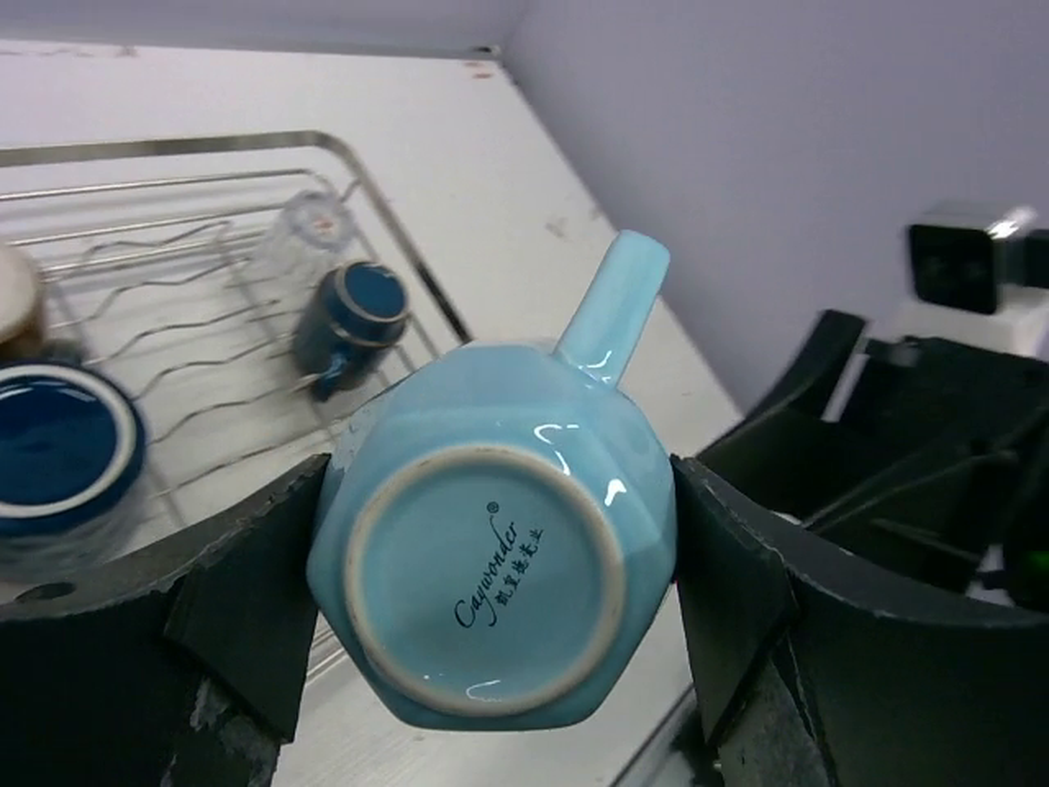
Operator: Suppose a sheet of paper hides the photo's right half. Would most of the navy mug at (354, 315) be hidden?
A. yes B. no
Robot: B.
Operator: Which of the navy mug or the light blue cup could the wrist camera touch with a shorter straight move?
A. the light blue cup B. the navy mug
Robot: A.
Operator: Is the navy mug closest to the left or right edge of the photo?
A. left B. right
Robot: A.
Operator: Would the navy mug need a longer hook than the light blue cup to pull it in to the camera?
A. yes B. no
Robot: A.
